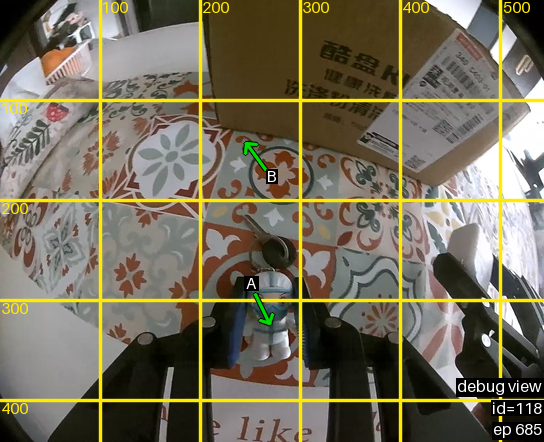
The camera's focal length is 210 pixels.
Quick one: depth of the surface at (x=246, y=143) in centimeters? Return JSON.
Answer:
{"estimate_cm": 16.4}
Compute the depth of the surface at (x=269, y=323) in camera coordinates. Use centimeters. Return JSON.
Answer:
{"estimate_cm": 10.9}
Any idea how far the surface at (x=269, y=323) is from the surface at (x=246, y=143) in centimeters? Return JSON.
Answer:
{"estimate_cm": 13.8}
